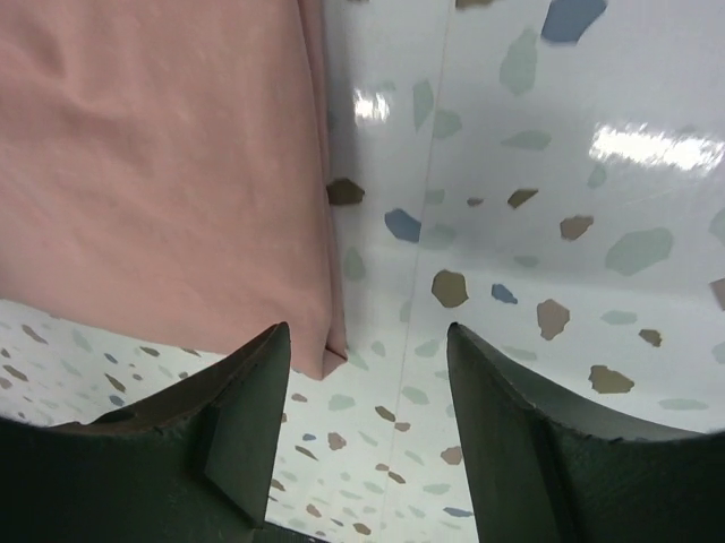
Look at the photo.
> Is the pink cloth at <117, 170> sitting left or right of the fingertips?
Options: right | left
left
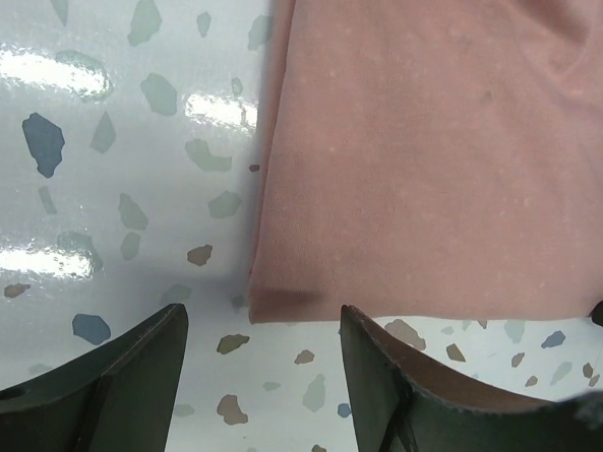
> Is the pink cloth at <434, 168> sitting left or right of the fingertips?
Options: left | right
right
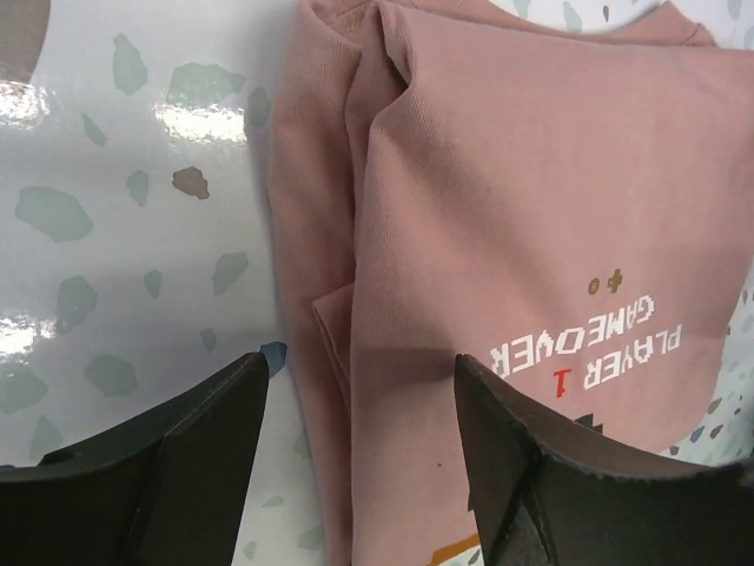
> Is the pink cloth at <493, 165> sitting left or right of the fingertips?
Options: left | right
right
